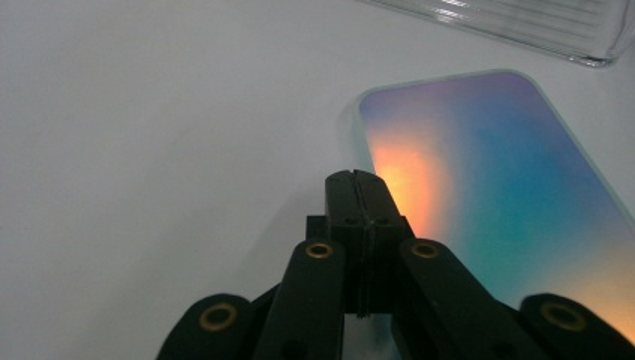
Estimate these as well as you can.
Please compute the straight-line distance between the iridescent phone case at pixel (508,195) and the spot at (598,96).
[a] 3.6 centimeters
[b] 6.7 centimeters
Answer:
b
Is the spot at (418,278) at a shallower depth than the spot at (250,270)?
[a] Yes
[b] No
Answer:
a
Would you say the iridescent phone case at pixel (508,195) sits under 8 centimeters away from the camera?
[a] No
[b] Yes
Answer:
a
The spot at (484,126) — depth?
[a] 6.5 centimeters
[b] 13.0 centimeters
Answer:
b
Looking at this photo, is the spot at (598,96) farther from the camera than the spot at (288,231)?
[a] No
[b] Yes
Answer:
b
